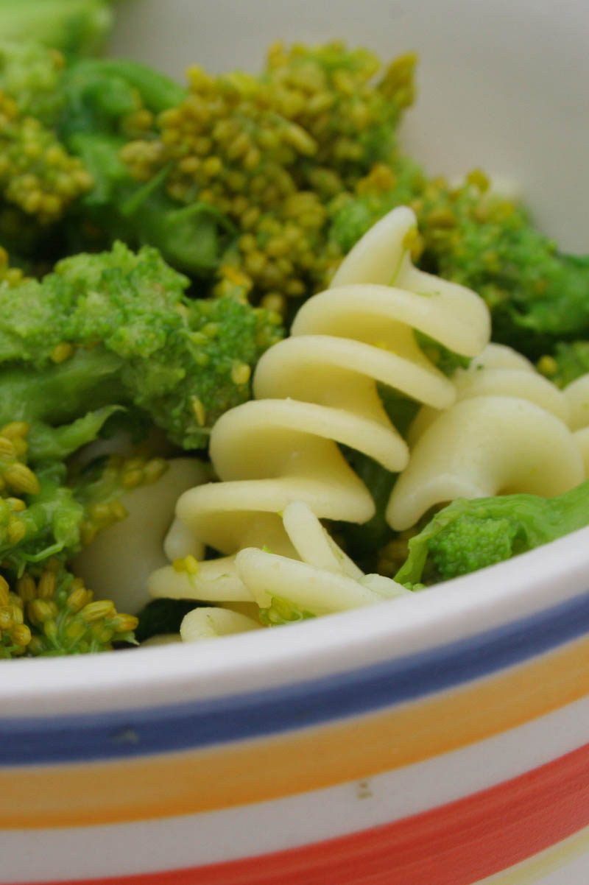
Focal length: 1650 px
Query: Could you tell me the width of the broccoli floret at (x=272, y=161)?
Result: 32mm
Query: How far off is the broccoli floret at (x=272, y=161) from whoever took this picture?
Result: 173mm
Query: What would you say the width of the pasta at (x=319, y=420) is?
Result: 16mm
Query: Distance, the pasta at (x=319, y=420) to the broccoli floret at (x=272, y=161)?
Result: 39mm
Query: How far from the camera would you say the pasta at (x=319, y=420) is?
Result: 145mm
